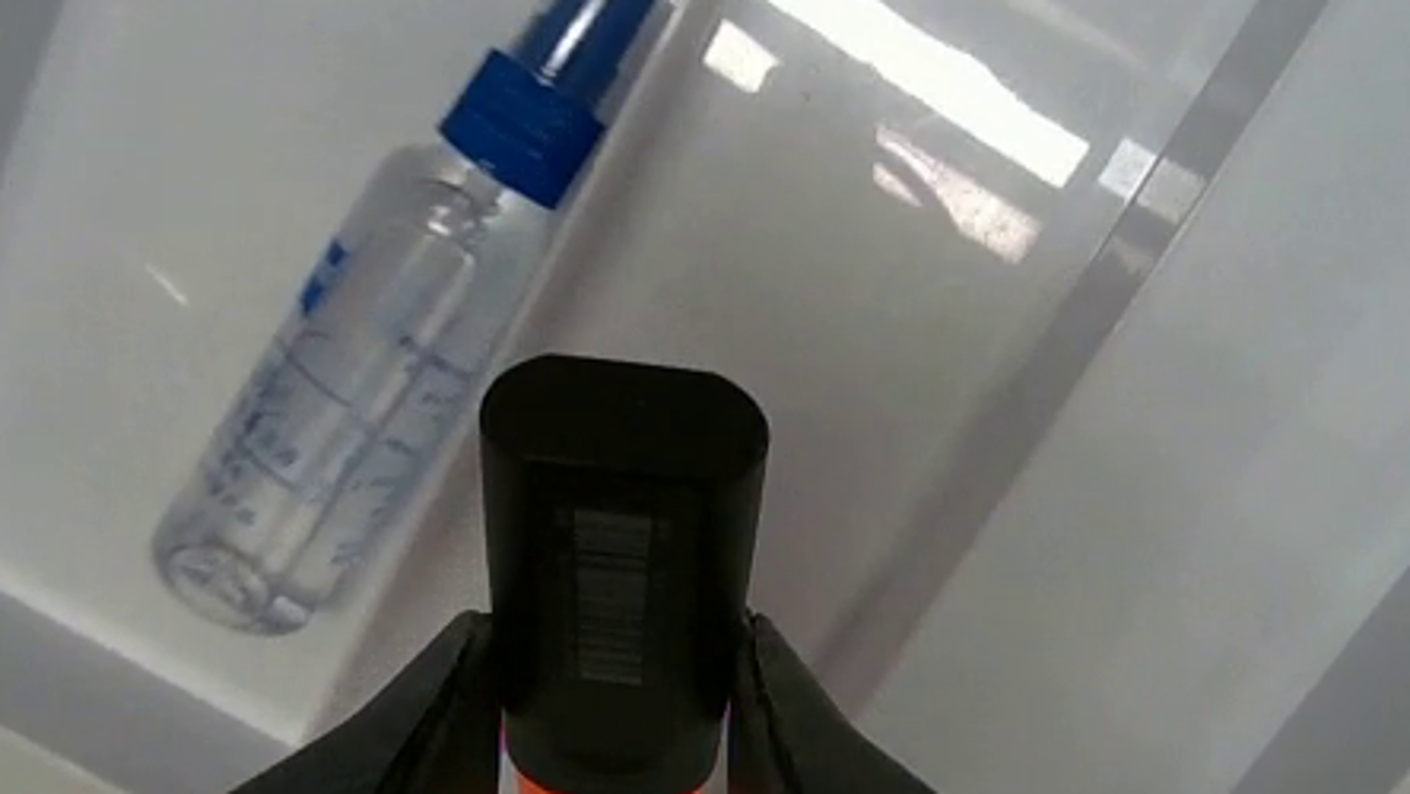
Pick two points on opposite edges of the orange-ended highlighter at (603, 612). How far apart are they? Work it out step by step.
True size ≈ 2.7 cm
Endpoints: (493, 599), (742, 630)
Size in pixels = √((742 - 493)² + (630 - 599)²) = 251 px
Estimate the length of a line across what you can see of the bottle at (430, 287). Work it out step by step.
True size ≈ 3.1 cm
Endpoints: (339, 232), (505, 332)
Size in pixels = √((505 - 339)² + (332 - 232)²) = 194 px
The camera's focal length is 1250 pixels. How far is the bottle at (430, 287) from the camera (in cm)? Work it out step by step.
Distance from the camera = focal length · true size / size in pixels = 1250 · 3.1 / 194 = 20.0 cm
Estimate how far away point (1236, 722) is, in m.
0.233
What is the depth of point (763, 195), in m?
0.213
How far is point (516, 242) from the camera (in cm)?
19.9
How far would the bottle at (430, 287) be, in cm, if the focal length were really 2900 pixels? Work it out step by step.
Distance from the camera = focal length · true size / size in pixels = 2900 · 3.1 / 194 = 46.3 cm
